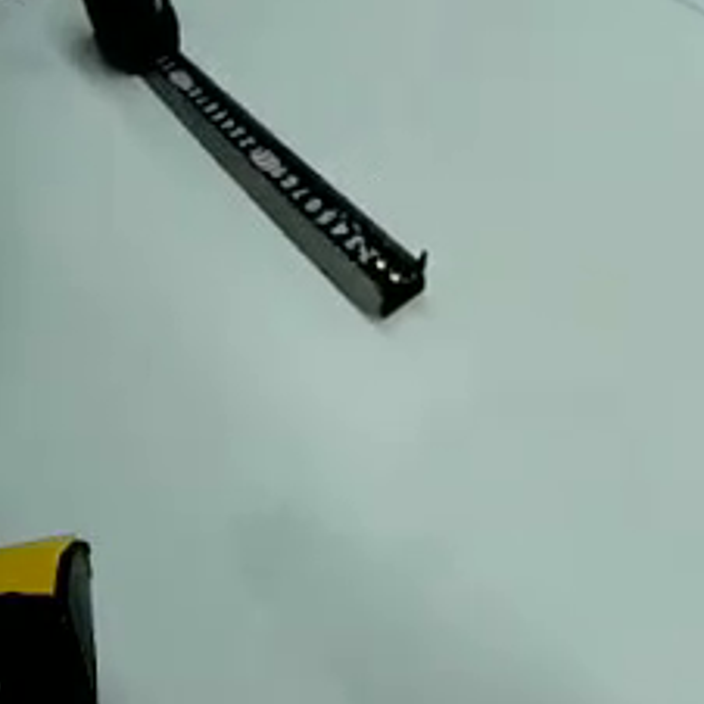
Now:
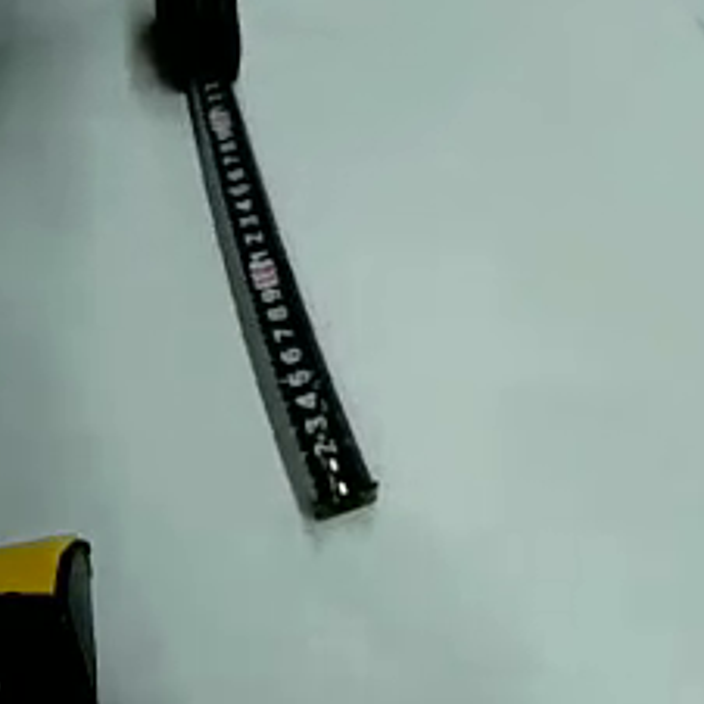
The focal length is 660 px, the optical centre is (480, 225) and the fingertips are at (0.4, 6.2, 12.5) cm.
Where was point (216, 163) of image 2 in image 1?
[193, 108]
